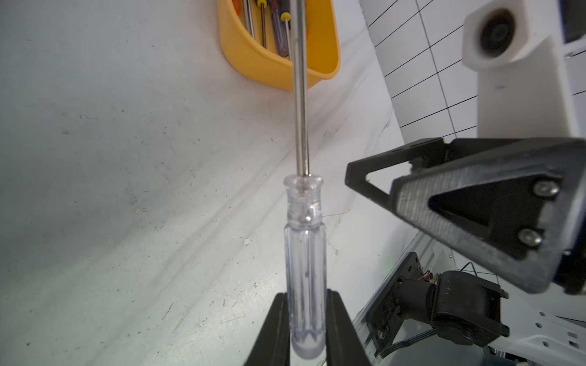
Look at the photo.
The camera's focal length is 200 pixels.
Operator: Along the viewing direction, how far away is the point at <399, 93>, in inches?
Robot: Around 22.0 in.
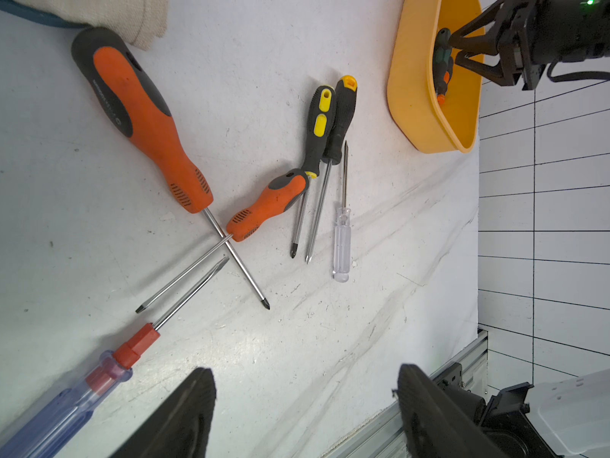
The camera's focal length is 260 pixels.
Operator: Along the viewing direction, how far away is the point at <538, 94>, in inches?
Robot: Around 23.2 in.
